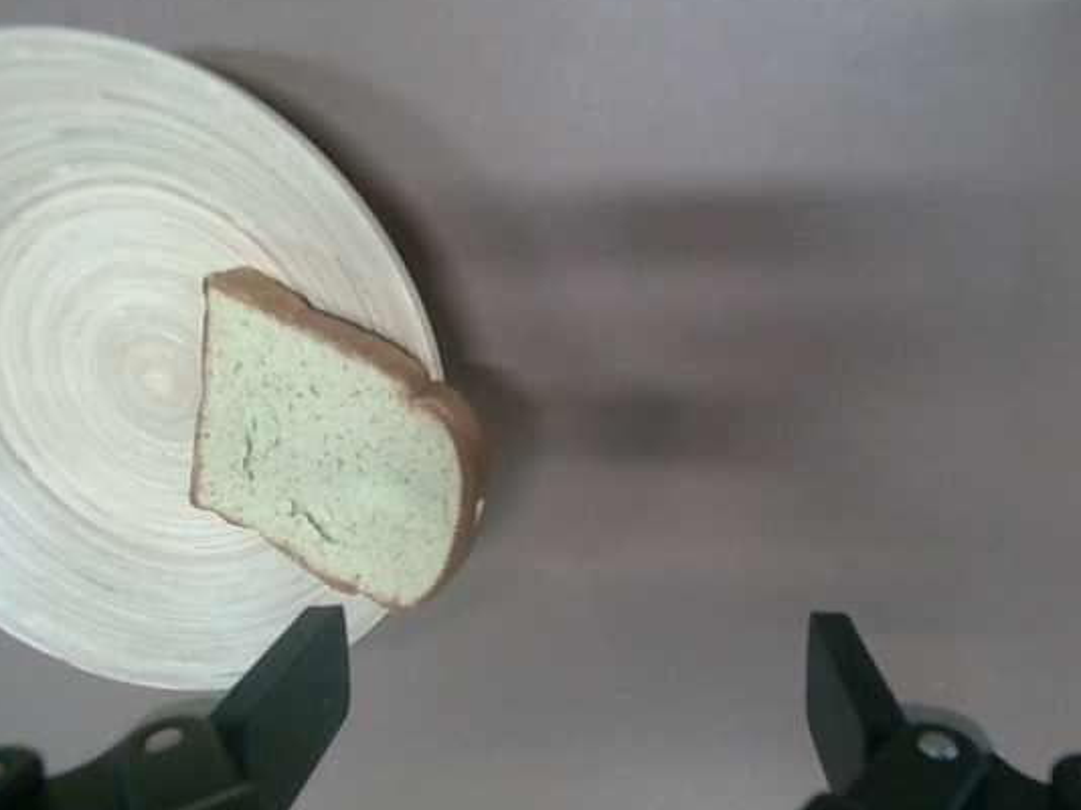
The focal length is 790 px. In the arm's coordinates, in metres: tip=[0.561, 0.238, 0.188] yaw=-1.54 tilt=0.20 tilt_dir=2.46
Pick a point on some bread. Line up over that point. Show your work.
Bread: pixel (330, 444)
Going straight down, the gripper lands at: (662, 367)
Offset right in the picture ≈ -0.137 m
Offset up in the picture ≈ -0.024 m
Picture right, in the arm's axes = (cos(yaw), sin(yaw)) = (cos(-1.54), sin(-1.54)) = (0.031, -1.000)
Picture up, in the arm's axes = (-sin(yaw), cos(yaw)) = (1.000, 0.031)
Move = offset right × picture right + offset up × picture up = -0.137 × (0.031, -1.000) + (-0.024) × (1.000, 0.031) = (-0.028, 0.136) m
New position = tip + move = (0.561, 0.238) + (-0.028, 0.136) = (0.533, 0.374) m
Distance to move = √((-0.028)² + 0.136²) = 0.139 m
Lined up before the move (within 0.02 m)? 0.139 ≥ 0.02, so no
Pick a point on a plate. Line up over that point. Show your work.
Plate: pixel (84, 383)
Going straight down, the gripper lands at: (662, 367)
Offset right in the picture ≈ -0.282 m
Offset up in the picture ≈ -0.012 m
Picture right, in the arm's axes = (cos(yaw), sin(yaw)) = (cos(-1.54), sin(-1.54)) = (0.031, -1.000)
Picture up, in the arm's axes = (-sin(yaw), cos(yaw)) = (1.000, 0.031)
Move = offset right × picture right + offset up × picture up = -0.282 × (0.031, -1.000) + (-0.012) × (1.000, 0.031) = (-0.021, 0.282) m
New position = tip + move = (0.561, 0.238) + (-0.021, 0.282) = (0.540, 0.520) m
Distance to move = √((-0.021)² + 0.282²) = 0.283 m
Lined up before the move (within 0.02 m)? 0.283 ≥ 0.02, so no
